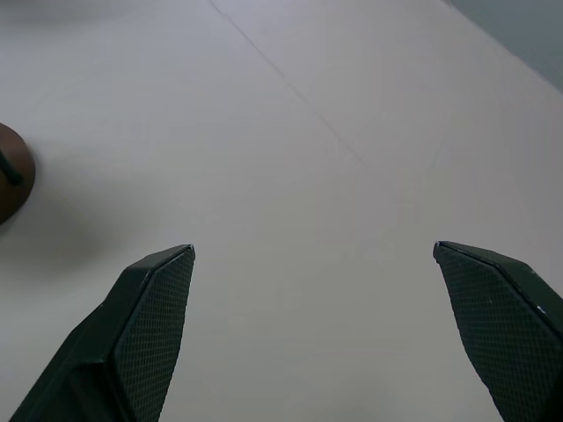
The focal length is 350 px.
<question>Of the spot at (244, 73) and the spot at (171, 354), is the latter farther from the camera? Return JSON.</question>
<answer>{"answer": false}</answer>
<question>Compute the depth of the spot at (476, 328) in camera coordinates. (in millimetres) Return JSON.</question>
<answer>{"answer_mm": 81}</answer>
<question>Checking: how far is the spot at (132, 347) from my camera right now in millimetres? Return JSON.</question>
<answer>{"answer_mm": 63}</answer>
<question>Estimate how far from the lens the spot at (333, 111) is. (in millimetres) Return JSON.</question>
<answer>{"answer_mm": 390}</answer>
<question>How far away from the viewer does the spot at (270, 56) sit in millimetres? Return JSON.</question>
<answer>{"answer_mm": 413}</answer>
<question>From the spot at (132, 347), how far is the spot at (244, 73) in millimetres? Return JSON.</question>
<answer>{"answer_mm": 366}</answer>
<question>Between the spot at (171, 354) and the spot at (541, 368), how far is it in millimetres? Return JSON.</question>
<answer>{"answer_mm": 75}</answer>
